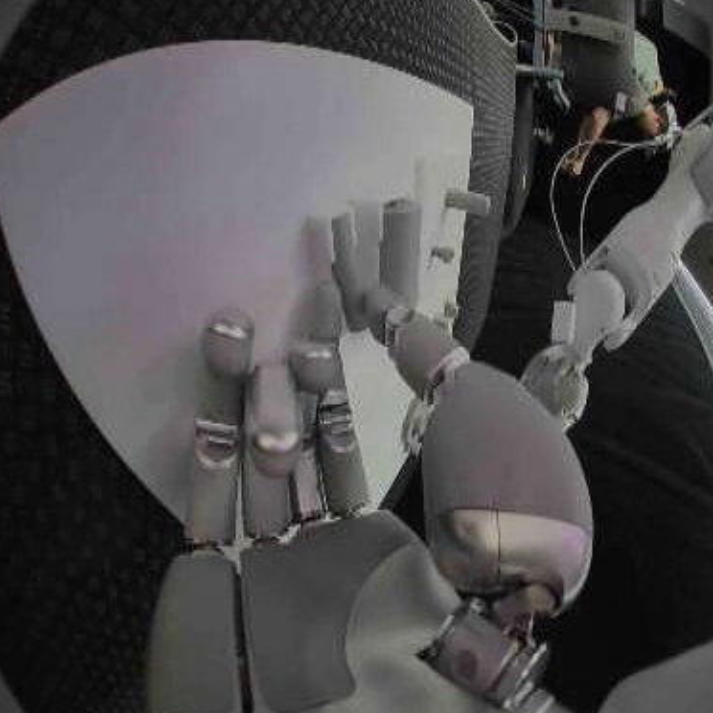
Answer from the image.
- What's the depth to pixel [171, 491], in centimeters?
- around 9.1 centimeters
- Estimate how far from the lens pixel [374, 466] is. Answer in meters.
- around 0.278 meters
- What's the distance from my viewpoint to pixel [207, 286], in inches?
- around 3.4 inches
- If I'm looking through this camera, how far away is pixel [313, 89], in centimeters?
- around 9.3 centimeters
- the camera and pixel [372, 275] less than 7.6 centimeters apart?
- no
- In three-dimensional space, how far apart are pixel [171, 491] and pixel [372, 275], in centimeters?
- around 13.8 centimeters
